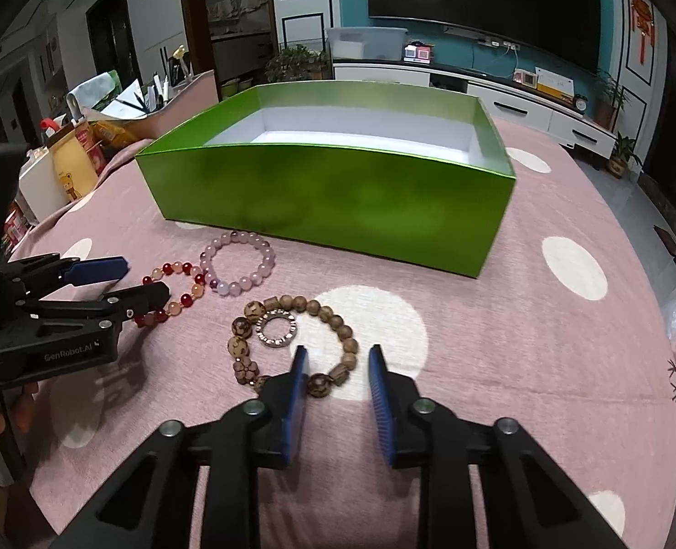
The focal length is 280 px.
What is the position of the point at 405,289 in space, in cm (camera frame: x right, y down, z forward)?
(4.0, 0.9, 16.3)

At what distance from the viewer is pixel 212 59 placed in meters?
1.942

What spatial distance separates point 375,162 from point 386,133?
213mm

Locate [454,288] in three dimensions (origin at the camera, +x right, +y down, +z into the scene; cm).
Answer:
(7.1, 0.8, 16.1)

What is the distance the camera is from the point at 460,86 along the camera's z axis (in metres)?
1.376

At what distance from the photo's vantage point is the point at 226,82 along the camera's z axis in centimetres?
247.0

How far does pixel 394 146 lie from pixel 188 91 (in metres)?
0.437

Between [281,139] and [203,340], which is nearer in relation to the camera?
[203,340]

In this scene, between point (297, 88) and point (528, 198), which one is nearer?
point (528, 198)

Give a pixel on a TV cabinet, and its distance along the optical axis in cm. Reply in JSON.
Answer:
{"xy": [527, 117], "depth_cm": 127.8}

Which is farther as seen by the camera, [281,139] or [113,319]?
[281,139]

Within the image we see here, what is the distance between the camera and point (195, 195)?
19.2 cm

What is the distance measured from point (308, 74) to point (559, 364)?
6.970ft

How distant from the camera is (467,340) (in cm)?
13.8

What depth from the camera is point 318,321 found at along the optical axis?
152 millimetres

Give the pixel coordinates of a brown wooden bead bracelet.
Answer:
(293,342)

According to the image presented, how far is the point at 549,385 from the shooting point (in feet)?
0.371

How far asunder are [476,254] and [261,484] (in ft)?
0.541

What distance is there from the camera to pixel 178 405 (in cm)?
12.0
